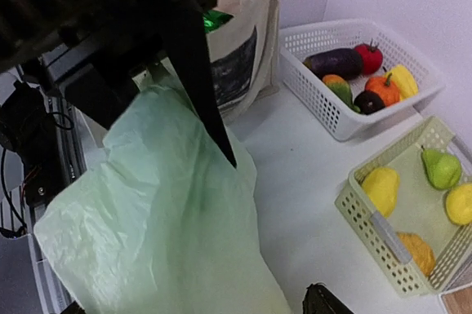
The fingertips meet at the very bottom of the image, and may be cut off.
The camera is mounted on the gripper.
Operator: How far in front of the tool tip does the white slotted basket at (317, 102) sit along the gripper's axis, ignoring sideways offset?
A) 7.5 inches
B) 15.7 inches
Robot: B
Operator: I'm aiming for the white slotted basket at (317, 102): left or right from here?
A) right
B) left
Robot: A
